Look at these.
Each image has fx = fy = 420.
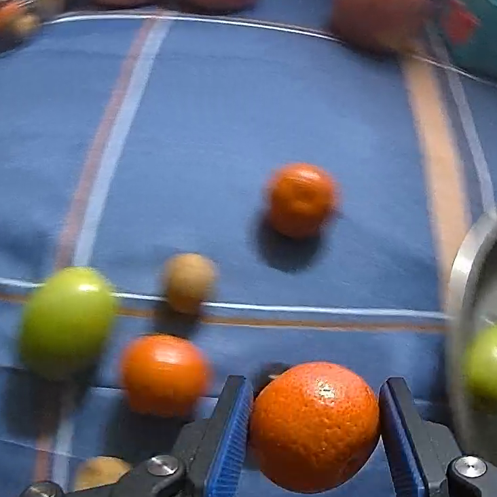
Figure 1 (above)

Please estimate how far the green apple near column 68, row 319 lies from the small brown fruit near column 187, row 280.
55 mm.
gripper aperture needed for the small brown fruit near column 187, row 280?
24 mm.
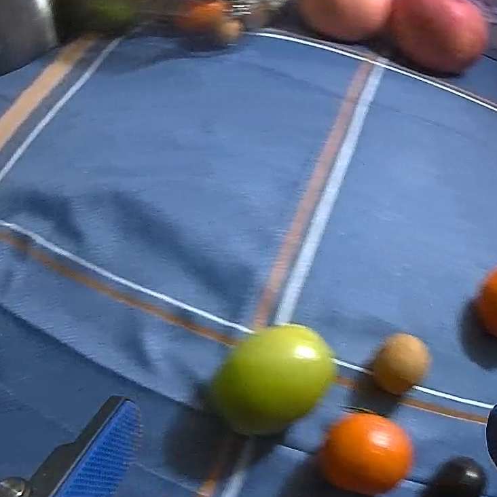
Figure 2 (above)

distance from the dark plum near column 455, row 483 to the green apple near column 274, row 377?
90 mm.
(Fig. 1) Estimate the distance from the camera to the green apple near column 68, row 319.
144 mm.
